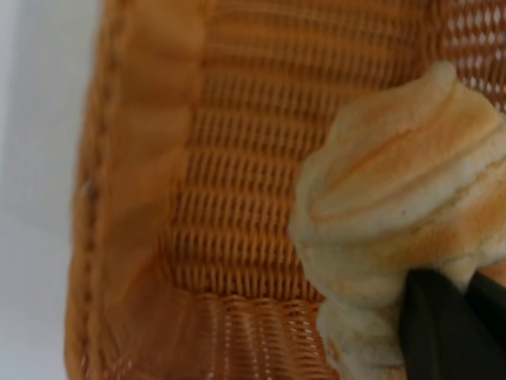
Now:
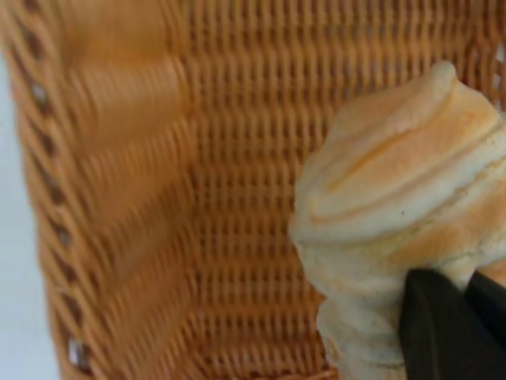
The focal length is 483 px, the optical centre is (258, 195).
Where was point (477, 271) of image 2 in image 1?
moved
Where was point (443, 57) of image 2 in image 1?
[393, 59]
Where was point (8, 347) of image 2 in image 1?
[4, 242]
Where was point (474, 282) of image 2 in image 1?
on the gripper
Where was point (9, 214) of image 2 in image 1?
[36, 125]
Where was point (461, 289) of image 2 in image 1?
on the gripper
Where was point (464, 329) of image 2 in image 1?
on the gripper
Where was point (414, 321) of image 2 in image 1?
on the gripper
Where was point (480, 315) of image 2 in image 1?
on the gripper
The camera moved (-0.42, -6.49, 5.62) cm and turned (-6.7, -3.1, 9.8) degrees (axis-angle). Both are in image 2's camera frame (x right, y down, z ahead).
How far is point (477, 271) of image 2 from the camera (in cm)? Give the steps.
Match in image 1: it moved, so can't triangulate
Depth ~ 11.4 cm
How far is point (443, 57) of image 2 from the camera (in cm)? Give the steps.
Match in image 1: (393, 59)
Lens distortion: small
Without the rotation = (393, 59) rotated by (6.7, 3.1, -9.8) degrees = (396, -32)
Parallax in y = -32 - 57 = -89 px
Pixels from centre = -32 - 195 = -227 px
Depth = (focal length * move down - pixels from centre * move ahead) / parallax = (483 * (-6.49) - (-227) * 5.62) / (-89) = (-3134.67 - (-1275.74)) / (-89) = -1858.93 / (-89) = 20.9 cm
